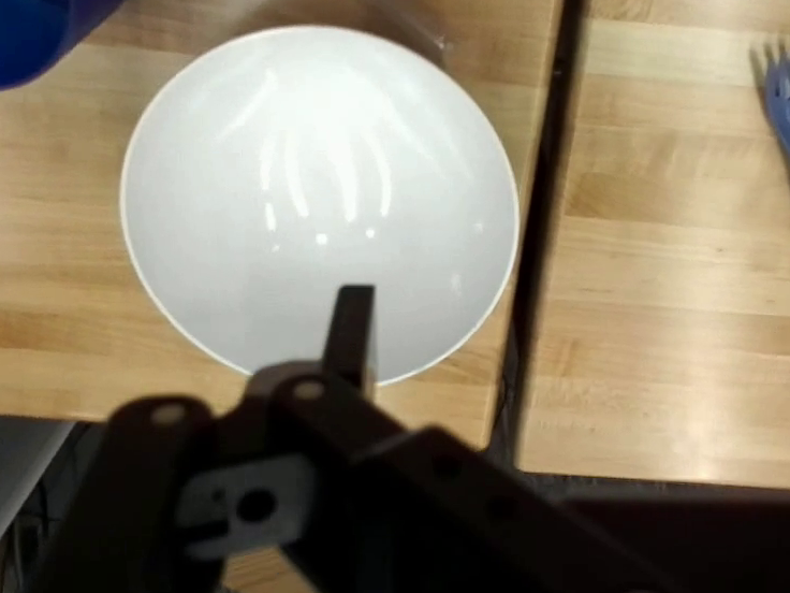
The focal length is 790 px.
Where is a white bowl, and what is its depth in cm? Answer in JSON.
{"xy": [319, 174], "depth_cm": 39.8}
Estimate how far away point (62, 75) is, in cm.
39.5
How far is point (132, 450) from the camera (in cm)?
9.9
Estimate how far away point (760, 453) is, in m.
0.509
